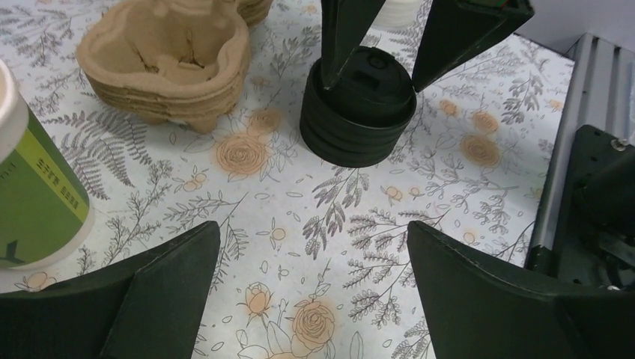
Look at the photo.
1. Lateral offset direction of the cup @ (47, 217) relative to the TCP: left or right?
Left, that's it.
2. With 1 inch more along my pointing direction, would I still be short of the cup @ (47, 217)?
No
